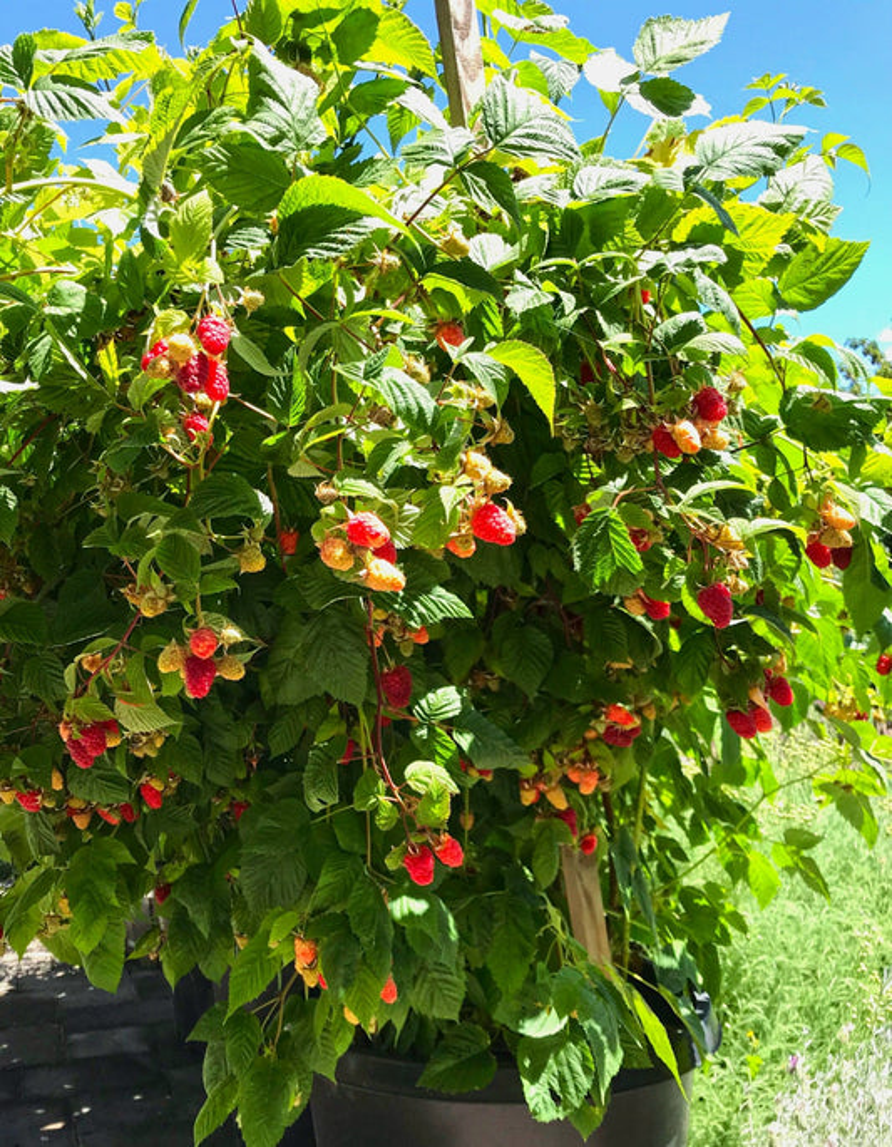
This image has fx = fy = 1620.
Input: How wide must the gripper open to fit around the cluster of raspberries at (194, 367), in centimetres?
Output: 5.0 centimeters
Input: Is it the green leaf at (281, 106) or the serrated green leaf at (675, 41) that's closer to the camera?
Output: the green leaf
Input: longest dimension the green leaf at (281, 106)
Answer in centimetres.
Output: 7.7 centimeters
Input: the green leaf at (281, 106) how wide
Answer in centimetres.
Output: 5.2 centimeters
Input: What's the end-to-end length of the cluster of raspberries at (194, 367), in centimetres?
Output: 7.6 centimeters
